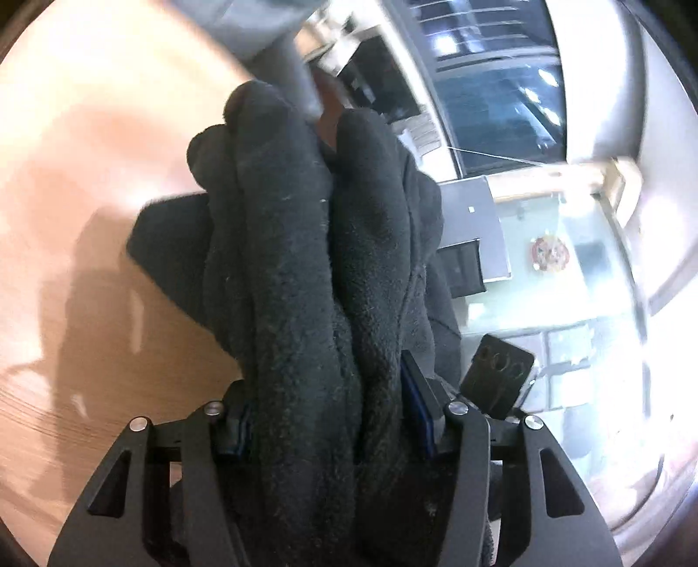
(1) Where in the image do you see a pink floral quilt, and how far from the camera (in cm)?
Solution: not in the image
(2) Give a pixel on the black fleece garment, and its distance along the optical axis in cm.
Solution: column 297, row 269, 7.8 centimeters
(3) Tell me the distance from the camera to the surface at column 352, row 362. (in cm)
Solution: 8.4 centimeters
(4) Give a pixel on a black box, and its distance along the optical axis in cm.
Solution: column 462, row 269, 141.9 centimeters
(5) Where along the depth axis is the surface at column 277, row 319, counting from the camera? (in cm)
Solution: 7.4 centimeters
